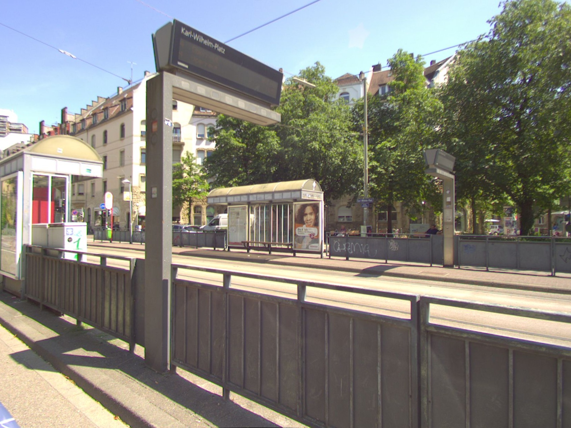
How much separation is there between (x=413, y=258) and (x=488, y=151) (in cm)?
896

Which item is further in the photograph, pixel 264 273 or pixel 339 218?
pixel 339 218

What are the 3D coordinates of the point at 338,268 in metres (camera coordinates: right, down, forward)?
(1.60, 1.59, 10.94)

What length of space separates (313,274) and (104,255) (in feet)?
24.3

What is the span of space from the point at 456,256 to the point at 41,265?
10.3 metres

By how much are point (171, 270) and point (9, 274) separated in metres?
5.13

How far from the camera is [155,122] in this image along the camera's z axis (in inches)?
128

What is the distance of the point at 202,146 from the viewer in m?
45.3

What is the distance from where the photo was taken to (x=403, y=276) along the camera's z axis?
31.9ft

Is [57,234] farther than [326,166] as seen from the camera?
No

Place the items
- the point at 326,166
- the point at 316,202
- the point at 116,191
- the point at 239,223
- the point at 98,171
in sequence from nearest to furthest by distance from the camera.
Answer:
the point at 98,171, the point at 316,202, the point at 239,223, the point at 326,166, the point at 116,191

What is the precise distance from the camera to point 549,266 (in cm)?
949

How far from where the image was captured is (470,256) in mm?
10526

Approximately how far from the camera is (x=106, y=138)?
4712 cm

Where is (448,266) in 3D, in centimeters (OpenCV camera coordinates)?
(479, 152, 1092)

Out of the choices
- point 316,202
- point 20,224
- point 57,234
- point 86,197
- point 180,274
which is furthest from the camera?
point 86,197

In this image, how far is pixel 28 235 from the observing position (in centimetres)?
596

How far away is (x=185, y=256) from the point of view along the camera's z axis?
1564 centimetres

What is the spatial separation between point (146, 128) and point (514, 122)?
18.6 metres

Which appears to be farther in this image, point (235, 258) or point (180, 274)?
point (235, 258)

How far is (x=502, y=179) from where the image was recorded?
1747 cm

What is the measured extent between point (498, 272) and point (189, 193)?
3485 centimetres

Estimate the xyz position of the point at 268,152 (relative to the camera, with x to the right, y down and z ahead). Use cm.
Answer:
(-126, -439, 2606)
